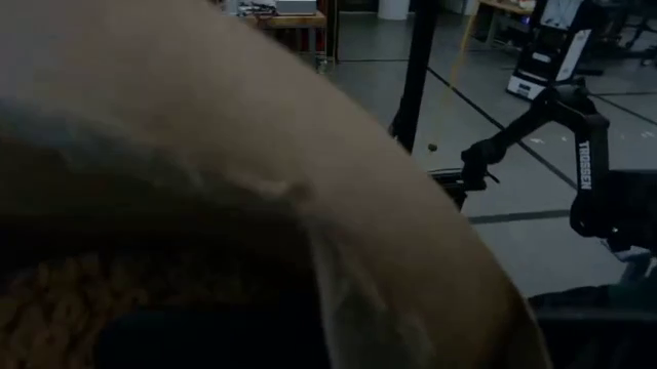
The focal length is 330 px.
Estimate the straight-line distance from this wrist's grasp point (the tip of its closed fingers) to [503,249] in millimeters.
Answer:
2059

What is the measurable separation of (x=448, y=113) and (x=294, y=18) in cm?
178.2

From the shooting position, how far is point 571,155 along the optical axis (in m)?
2.76

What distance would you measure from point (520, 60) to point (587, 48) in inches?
23.27

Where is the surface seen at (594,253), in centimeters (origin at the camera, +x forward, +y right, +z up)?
(188.5, 151.4, -37.8)

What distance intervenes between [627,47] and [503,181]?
318.5 centimetres

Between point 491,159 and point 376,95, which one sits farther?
point 376,95

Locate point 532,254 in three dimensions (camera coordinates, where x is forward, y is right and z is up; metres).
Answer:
(1.867, 1.140, -0.379)

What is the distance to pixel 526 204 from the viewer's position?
2232 millimetres

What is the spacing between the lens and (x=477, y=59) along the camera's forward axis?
4.74 m

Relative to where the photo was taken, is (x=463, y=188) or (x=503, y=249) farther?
(x=503, y=249)

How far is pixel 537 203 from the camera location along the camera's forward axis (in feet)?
7.33

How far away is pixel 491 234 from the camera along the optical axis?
6.523ft

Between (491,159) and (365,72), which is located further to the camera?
(365,72)

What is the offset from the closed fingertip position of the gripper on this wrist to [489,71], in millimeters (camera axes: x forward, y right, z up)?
(4224, 2068, 1554)

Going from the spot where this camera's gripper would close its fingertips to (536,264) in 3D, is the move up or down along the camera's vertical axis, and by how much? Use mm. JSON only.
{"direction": "down", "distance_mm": 404}

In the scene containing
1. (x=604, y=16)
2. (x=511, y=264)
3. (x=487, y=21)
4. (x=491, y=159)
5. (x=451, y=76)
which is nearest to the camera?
(x=491, y=159)

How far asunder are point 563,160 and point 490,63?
2.48m

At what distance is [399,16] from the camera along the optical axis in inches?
245.42

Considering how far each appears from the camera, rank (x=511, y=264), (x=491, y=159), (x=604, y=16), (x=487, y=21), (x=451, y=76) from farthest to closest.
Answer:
1. (x=487, y=21)
2. (x=451, y=76)
3. (x=604, y=16)
4. (x=511, y=264)
5. (x=491, y=159)

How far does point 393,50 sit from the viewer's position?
489.6cm

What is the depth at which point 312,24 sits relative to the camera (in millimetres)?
2321

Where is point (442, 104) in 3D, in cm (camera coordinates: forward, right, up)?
(344.8, 116.5, 87.4)

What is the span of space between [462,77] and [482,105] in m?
0.85

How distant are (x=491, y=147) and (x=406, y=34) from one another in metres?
5.41

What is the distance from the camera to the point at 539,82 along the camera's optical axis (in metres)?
3.46
